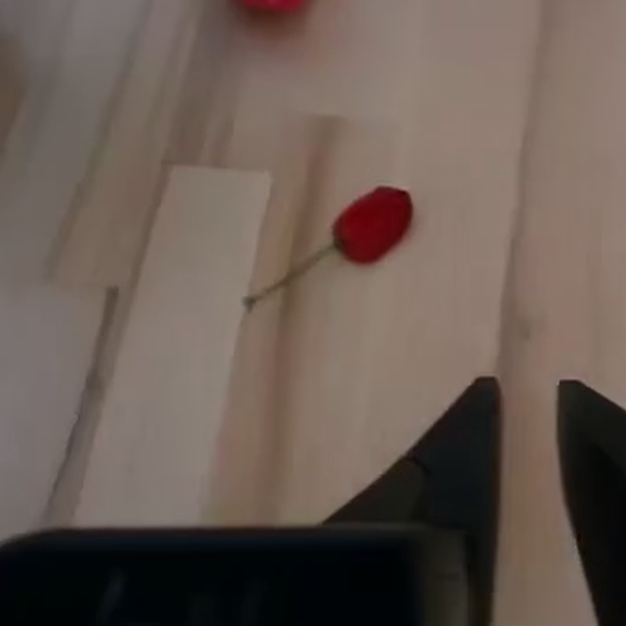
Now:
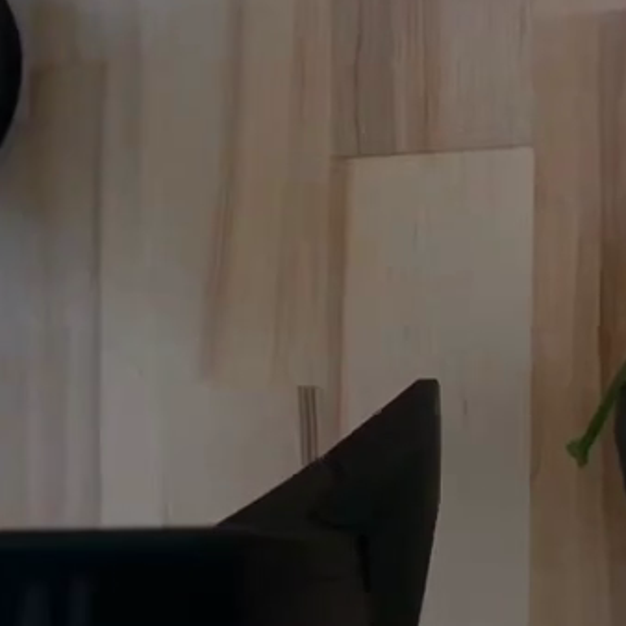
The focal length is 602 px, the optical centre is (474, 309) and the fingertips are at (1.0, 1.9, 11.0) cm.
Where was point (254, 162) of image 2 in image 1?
[112, 157]
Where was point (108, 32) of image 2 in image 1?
[34, 66]
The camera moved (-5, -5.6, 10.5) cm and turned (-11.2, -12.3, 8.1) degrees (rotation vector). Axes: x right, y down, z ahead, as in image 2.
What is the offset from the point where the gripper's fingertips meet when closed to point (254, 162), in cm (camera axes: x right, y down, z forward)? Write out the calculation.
Same point in image 1: (112, 157)
Lens distortion: small
Corrected for the turn = (112, 157) rotated by (11.2, 12.3, -8.1) degrees = (230, 90)
Shift in y = 90 − 162 = -72 px
Pixels from centre = 90 − 309 = -219 px
Depth = (focal length × move down − pixels from centre × move ahead) / shift = (602 × (-5.6) − (-219) × 10.5) / (-72) = (-3371.2 − (-2299.5)) / (-72) = -1071.7 / (-72) = 14.9 cm
Right of the camera = (x − centre x) × depth / focal length = (254 − 474) × 14.9 / 602 = -5.4 cm
Down from the camera = (y − centre y) × depth / focal length = (162 − 309) × 14.9 / 602 = -3.6 cm
From the fingertips = (right, down, depth) − fingertips = (-5.4, -3.6, 14.9) − (1.0, 1.9, 11.0) = (-6.4, -5.5, 3.9) cm
Between the fingers? no
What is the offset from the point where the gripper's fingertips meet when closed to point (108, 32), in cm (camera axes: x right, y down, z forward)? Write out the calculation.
Same point in image 1: (34, 66)
Lens distortion: small, but the parallax is too slight for a reliable depth
Estimated depth ≈ 15.4 cm
Right of the camera ≈ -9.5 cm
Down from the camera ≈ -7.2 cm
From the fingertips = (right, down, depth) − fingertips = (-9.5, -7.2, 15.4) − (1.0, 1.9, 11.0) = (-10.5, -9.1, 4.4) cm
Between the fingers? no
